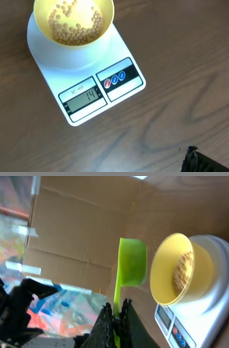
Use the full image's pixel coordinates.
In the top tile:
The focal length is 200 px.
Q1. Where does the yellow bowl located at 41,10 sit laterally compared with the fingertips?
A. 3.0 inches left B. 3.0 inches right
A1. A. 3.0 inches left

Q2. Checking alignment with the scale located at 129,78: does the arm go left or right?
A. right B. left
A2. A. right

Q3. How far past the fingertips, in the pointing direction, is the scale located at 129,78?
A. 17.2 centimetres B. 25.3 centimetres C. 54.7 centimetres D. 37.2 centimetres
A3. B. 25.3 centimetres

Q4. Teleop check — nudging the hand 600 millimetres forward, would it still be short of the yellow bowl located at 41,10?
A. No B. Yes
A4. A. No

